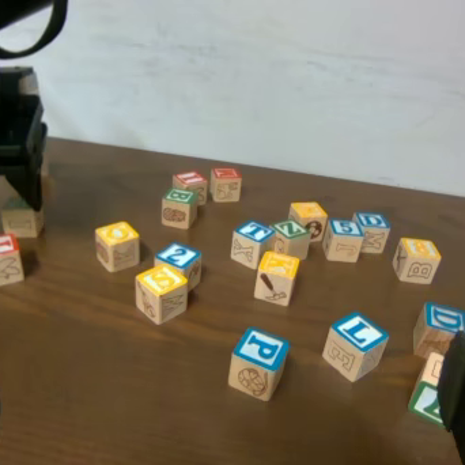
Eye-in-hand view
1. Horizontally speaking, is the cube located at (257, 362) right of the tool tip?
Yes
2. The cube located at (257, 362): still ahead of the fingertips after they advance 70 mm in the direction they face?
Yes
